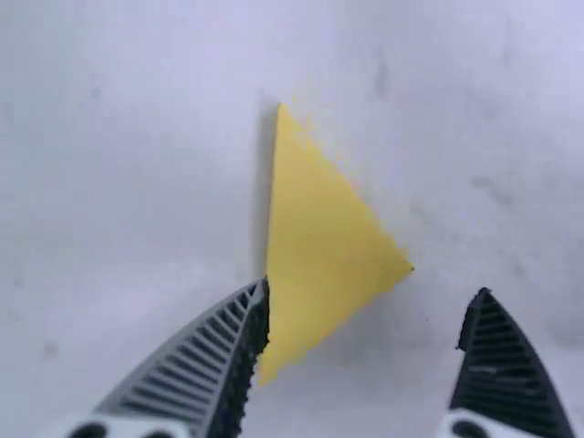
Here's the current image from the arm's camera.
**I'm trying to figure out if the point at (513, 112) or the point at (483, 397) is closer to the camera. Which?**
the point at (483, 397)

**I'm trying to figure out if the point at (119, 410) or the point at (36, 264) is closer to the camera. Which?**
the point at (119, 410)

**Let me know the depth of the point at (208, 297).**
~15.0 centimeters

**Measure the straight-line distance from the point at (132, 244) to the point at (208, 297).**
~3.3 centimeters

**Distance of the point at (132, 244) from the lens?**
~14.6 centimeters

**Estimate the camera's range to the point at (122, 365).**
~15.7 centimeters

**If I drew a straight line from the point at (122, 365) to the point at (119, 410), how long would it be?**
~8.6 centimeters

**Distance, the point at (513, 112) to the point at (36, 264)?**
~17.1 centimeters

